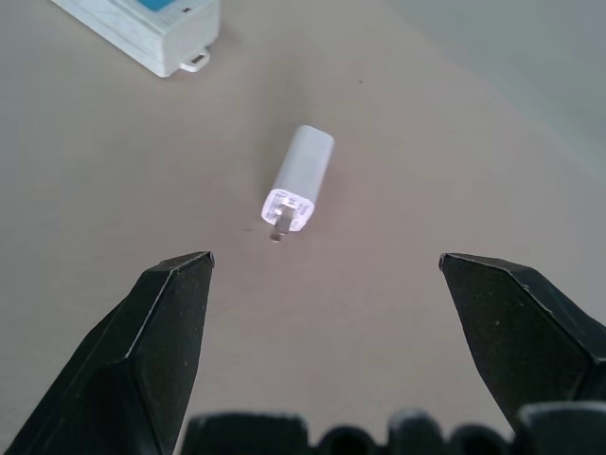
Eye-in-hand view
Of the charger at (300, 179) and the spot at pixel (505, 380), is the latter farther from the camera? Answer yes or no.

No

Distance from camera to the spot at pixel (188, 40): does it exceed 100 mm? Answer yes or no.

Yes

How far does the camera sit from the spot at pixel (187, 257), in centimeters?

That's 9.6 cm.

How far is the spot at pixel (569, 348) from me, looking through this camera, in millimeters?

It's roughly 60 mm from the lens.

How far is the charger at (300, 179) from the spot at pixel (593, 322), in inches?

roughly 5.9 in

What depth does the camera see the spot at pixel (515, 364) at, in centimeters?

Estimated at 7.2 cm.

